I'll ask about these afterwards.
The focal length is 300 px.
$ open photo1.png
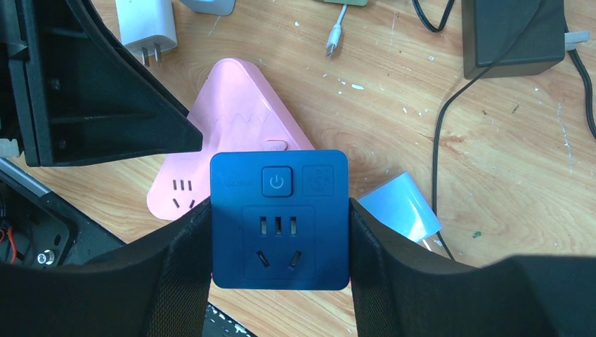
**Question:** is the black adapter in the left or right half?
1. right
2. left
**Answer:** 1. right

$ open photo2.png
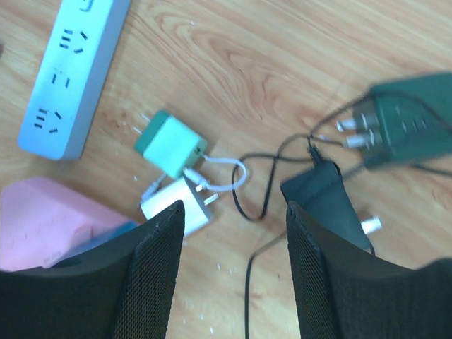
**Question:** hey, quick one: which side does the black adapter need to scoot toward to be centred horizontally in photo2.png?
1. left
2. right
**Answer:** 1. left

